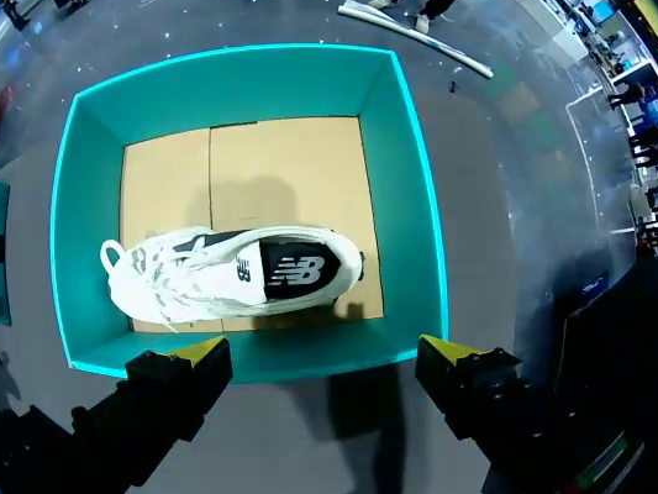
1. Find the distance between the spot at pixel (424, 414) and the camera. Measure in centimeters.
34
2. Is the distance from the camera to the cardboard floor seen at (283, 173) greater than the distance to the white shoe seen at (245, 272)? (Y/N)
Y
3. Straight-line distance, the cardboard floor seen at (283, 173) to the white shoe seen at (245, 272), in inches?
6
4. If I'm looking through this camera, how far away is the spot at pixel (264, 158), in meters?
0.32
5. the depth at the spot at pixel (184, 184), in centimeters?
30
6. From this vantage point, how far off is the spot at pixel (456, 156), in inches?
15
